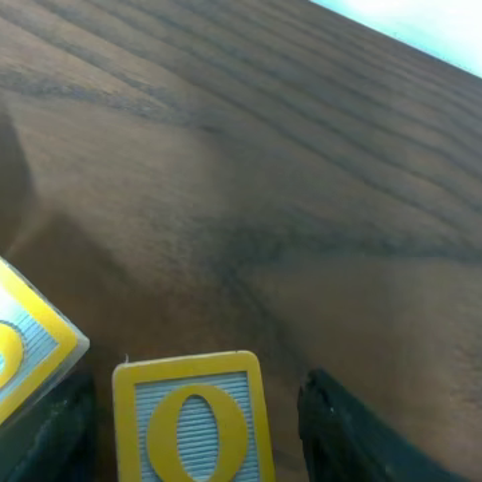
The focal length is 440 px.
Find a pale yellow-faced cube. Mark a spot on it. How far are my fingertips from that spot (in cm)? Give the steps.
Where the fingertips would meet: pixel (191, 395), depth: about 9.5 cm
Pale yellow-faced cube: pixel (188, 399), depth: about 8.5 cm
Ahead = object depth - fingertip depth = 8.5 - 9.5 = -1.0 cm
Right of the fingertips: about -0.1 cm
Down from the fingertips: about -0.3 cm
Distance = sqrt(ahead^2 + right^2 + down^2) = sqrt((-1.0)^2 + (-0.1)^2 + (-0.3)^2) = 1.0 cm
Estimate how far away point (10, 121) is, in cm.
12.5
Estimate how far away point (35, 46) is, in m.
0.133
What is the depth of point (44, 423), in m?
0.071
